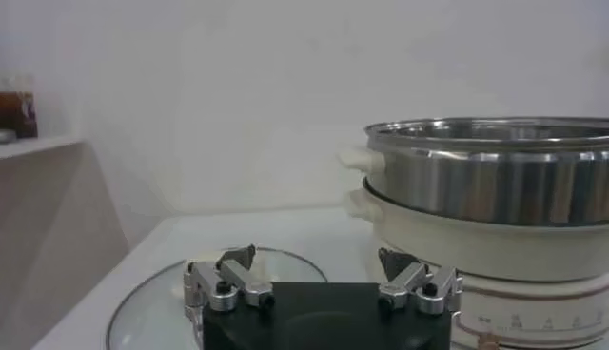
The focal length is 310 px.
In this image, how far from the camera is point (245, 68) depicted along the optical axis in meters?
0.690

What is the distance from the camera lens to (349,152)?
399 mm

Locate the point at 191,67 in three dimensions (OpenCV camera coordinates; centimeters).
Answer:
(-25.1, -24.0, 68.5)

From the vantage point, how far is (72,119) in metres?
0.703

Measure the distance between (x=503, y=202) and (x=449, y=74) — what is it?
515 mm

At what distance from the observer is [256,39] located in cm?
67.6

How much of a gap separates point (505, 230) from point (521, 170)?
5.7 centimetres

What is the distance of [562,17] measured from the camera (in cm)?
69.3

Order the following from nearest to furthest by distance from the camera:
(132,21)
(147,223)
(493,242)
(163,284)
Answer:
(493,242)
(163,284)
(132,21)
(147,223)

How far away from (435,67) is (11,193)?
1.033 meters

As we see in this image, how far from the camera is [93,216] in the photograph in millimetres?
759

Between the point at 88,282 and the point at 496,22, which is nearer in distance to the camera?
the point at 496,22

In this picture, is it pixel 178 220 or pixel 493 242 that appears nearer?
pixel 493 242

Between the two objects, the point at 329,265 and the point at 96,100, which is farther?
the point at 96,100

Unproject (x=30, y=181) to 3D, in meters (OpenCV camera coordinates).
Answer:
(-0.649, 0.012, 0.730)

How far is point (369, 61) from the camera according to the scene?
27.46 inches

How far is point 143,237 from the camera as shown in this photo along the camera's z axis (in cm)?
77.2

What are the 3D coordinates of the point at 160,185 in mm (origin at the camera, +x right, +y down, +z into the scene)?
(-348, 23, 745)

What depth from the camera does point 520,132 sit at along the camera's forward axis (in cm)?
46.9

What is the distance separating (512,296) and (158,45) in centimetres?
75.2

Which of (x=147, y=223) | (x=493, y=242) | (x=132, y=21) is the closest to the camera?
(x=493, y=242)

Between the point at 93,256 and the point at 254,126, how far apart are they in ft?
1.729

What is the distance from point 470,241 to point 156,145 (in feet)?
2.202
